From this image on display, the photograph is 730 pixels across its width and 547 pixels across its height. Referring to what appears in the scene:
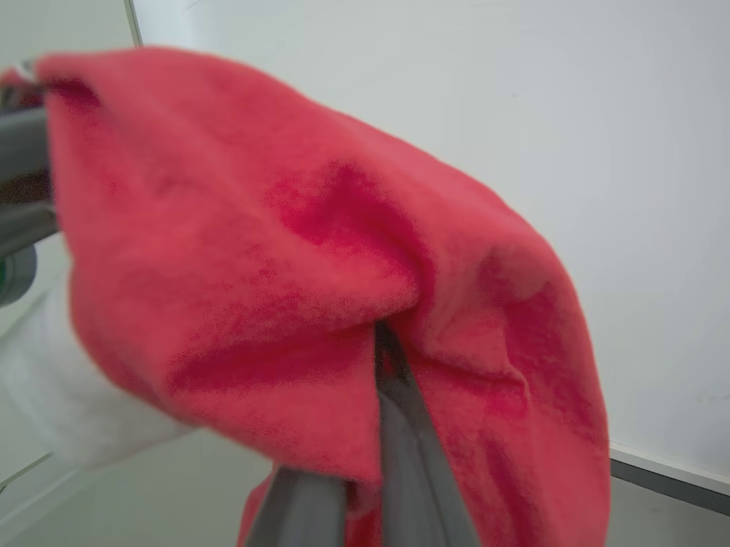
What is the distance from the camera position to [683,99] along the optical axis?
414mm

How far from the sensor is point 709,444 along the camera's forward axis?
0.51 m

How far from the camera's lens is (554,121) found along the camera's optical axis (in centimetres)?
49.8

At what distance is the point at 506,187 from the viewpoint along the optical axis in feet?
1.85

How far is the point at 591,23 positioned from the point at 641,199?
0.721ft

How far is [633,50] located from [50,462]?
1.09 metres

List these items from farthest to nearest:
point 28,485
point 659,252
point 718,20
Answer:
point 28,485
point 659,252
point 718,20

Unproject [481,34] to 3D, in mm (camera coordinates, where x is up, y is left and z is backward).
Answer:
(321, -156, -513)

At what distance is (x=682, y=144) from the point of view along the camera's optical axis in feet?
1.41

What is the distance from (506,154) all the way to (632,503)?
0.58 metres

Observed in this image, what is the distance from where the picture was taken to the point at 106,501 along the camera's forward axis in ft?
2.13

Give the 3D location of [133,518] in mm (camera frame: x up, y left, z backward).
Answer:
(-441, 419, -622)

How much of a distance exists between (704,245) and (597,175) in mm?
157

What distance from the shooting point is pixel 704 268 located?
1.485 feet

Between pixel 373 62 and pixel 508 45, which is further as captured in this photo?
pixel 373 62

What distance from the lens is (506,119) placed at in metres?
0.53

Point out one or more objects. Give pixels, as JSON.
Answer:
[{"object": "red fabric", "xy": [332, 365]}]

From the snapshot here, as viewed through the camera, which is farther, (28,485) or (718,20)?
(28,485)
